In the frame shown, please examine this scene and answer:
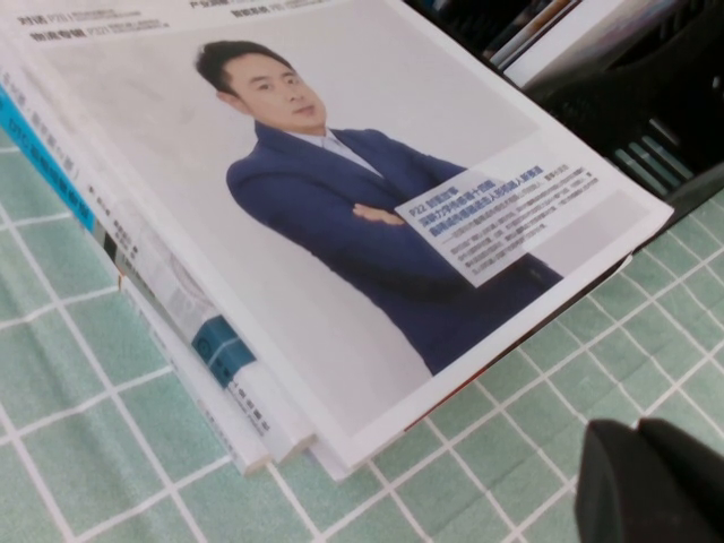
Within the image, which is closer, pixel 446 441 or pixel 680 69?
pixel 446 441

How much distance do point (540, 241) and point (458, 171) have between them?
4.8 centimetres

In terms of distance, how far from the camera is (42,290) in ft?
0.989

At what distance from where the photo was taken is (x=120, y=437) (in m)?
0.275

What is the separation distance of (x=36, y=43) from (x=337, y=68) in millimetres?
130

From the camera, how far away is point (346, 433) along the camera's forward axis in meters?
0.220

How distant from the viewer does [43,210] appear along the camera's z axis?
32.5 cm

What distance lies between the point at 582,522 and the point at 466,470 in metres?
0.203

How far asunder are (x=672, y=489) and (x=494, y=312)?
17.3cm

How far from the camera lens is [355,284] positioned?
10.01 inches

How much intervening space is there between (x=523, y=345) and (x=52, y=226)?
0.245m

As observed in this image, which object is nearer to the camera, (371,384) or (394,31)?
(371,384)

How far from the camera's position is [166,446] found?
0.278 meters

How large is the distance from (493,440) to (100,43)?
0.250m

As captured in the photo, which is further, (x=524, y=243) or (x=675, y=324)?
(x=675, y=324)

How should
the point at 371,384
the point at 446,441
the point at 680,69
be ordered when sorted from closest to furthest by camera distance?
1. the point at 371,384
2. the point at 446,441
3. the point at 680,69

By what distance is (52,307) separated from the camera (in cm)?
29.8

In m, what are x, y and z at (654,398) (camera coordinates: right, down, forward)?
(0.167, 0.066, 0.383)

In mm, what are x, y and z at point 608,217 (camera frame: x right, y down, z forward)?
(114, -28, 307)

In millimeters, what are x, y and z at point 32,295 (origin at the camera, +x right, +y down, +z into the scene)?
(-139, 7, 298)

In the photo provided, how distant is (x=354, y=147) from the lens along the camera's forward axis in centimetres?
29.9

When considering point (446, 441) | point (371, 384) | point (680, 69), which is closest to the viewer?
point (371, 384)

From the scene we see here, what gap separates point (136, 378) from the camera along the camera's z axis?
0.291 m
